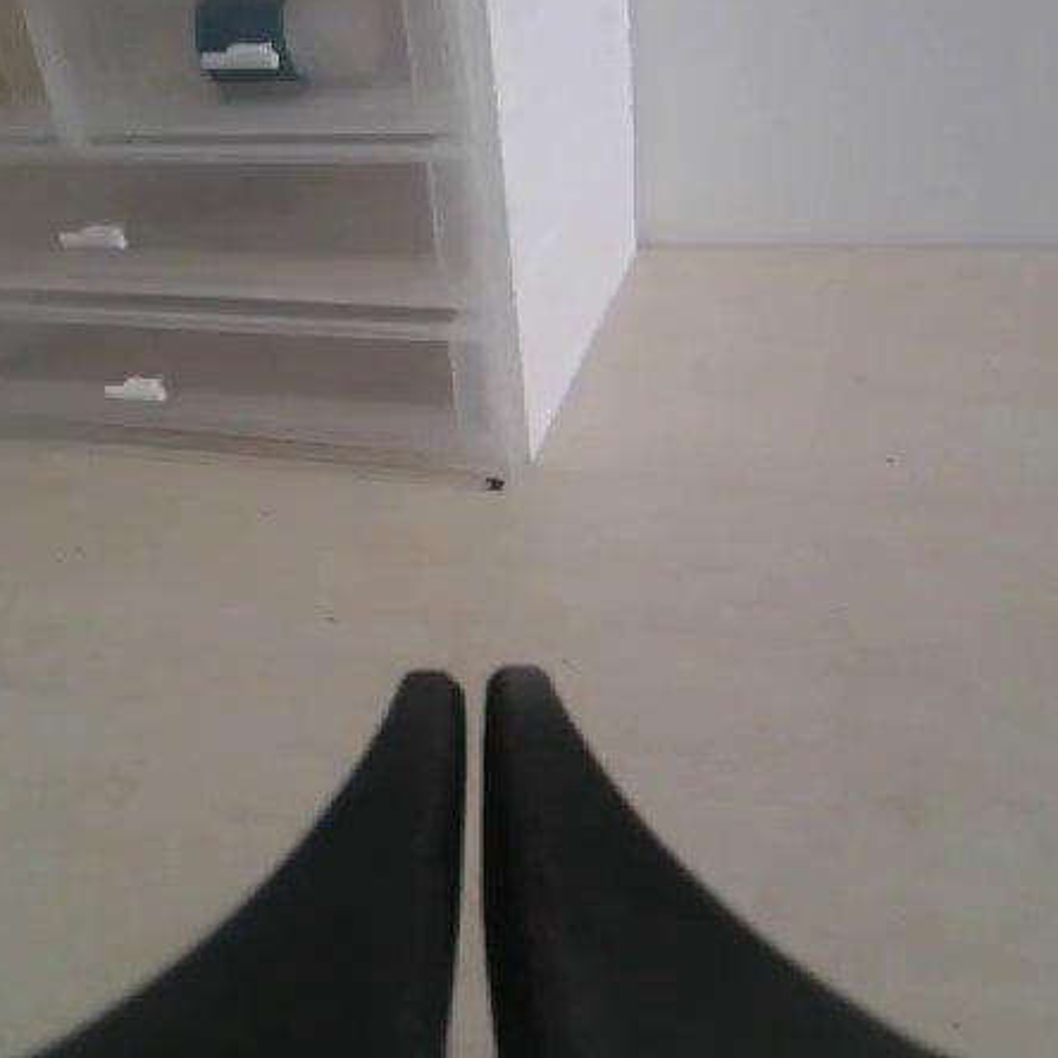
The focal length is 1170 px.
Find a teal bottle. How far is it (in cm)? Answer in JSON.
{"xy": [241, 27], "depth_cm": 44.6}
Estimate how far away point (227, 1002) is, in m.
0.064
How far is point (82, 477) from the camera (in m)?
0.545
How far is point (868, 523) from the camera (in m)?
0.456
